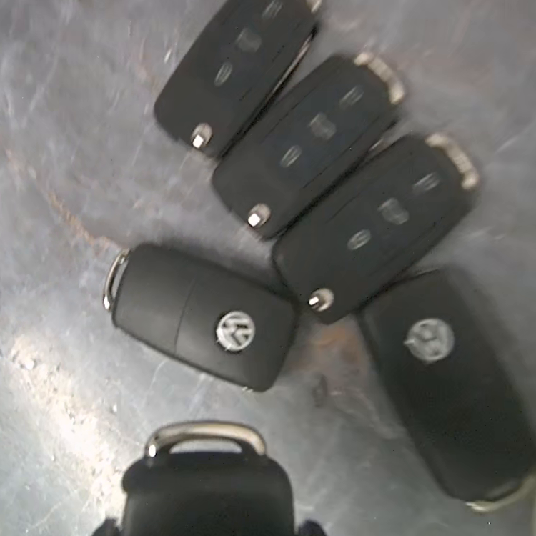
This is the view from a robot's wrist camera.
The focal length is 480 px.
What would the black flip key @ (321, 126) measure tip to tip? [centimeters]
7.2 centimeters
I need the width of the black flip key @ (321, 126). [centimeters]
3.3 centimeters
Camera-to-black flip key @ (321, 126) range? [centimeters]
15.9 centimeters
